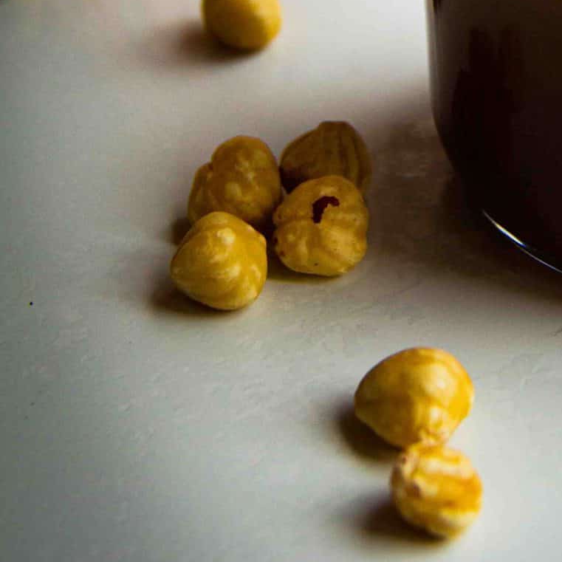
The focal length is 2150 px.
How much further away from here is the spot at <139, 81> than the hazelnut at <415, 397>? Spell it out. Seven centimetres.
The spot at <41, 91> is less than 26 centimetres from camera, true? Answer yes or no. No.
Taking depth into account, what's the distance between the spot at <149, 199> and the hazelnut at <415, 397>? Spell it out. Seven centimetres.
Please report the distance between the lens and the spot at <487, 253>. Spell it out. Thirty-three centimetres.
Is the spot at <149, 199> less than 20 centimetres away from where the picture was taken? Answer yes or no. No.
